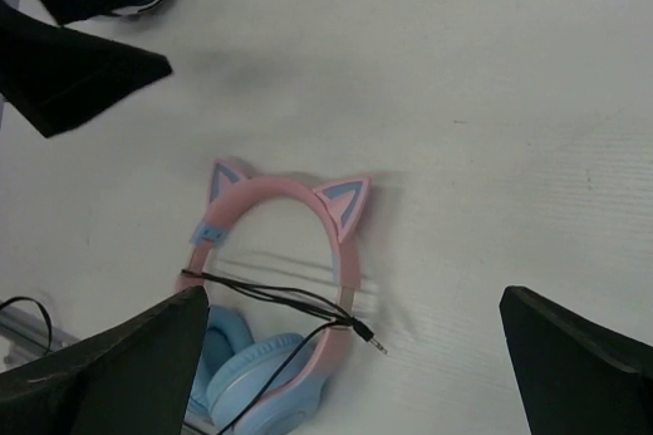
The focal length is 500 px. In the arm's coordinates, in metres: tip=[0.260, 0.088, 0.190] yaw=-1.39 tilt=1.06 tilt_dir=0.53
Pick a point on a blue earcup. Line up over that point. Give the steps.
Blue earcup: pixel (242, 376)
Spot straight below the gripper: (517, 287)
Offset right in the image ≈ -0.169 m
Offset up in the image ≈ -0.059 m
Image right, in the arm's axes = (cos(yaw), sin(yaw)) = (cos(-1.39), sin(-1.39)) = (0.180, -0.984)
Image up, in the arm's axes = (-sin(yaw), cos(yaw)) = (0.984, 0.180)
Move = offset right · image right + offset up · image up = -0.169 · (0.180, -0.984) + (-0.059) · (0.984, 0.180) = (-0.088, 0.156) m
New position = tip + move = (0.260, 0.088) + (-0.088, 0.156) = (0.172, 0.244) m
Length of the move = √((-0.088)² + 0.156²) = 0.179 m
Lined up already (within 0.02 m)? 0.179 ≥ 0.02, so no
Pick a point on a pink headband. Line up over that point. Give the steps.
Pink headband: pixel (337, 203)
Spot straight below the gripper: (517, 287)
Offset right in the image ≈ -0.121 m
Offset up in the image ≈ 0.062 m
Image right, in the arm's axes = (cos(yaw), sin(yaw)) = (cos(-1.39), sin(-1.39)) = (0.180, -0.984)
Image up, in the arm's axes = (-sin(yaw), cos(yaw)) = (0.984, 0.180)
Move = offset right · image right + offset up · image up = -0.121 · (0.180, -0.984) + 0.062 · (0.984, 0.180) = (0.039, 0.130) m
New position = tip + move = (0.260, 0.088) + (0.039, 0.130) = (0.299, 0.218) m
Length of the move = √(0.039² + 0.130²) = 0.136 m
Lined up already (within 0.02 m)? 0.136 ≥ 0.02, so no
